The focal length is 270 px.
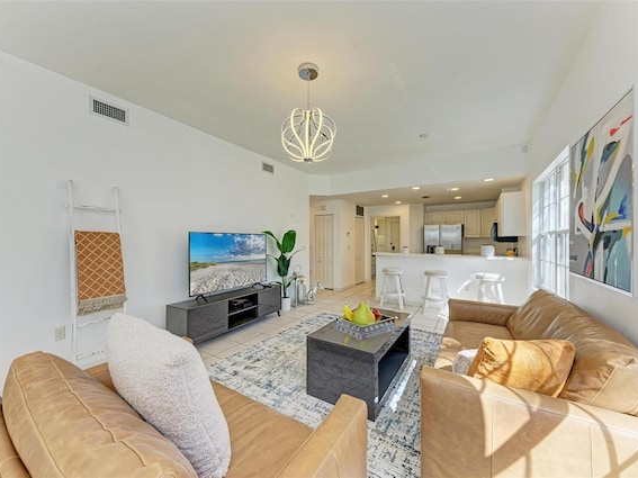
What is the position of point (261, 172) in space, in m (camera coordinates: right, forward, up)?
(-0.98, 4.63, 1.13)

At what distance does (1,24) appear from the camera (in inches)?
74.0

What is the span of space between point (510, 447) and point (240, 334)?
308 cm

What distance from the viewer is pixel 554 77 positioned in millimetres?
2445

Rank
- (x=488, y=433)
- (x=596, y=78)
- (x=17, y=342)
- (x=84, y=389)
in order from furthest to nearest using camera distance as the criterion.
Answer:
(x=17, y=342) → (x=596, y=78) → (x=488, y=433) → (x=84, y=389)

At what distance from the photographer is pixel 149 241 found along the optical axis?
3.13m

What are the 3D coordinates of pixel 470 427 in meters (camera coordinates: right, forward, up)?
(0.63, 1.15, -0.79)

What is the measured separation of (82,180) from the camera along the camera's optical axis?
102 inches

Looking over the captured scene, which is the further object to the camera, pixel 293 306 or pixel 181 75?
pixel 293 306

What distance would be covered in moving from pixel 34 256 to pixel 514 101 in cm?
481

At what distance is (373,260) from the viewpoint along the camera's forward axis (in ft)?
30.1

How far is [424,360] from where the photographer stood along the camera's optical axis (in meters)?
2.75

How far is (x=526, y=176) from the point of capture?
4.17 m

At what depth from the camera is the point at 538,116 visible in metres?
3.21

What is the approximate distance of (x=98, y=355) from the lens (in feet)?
8.77

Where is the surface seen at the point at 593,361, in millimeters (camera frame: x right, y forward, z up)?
(1140, 1144, -509)

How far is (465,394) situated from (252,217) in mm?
3845

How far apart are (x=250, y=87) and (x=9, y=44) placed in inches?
70.4

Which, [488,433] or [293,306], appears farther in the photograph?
[293,306]

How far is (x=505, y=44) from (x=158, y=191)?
3596mm

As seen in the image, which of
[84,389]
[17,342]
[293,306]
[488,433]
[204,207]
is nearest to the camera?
[84,389]

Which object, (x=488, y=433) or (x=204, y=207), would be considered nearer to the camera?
(x=488, y=433)

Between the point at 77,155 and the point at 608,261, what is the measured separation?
13.5ft
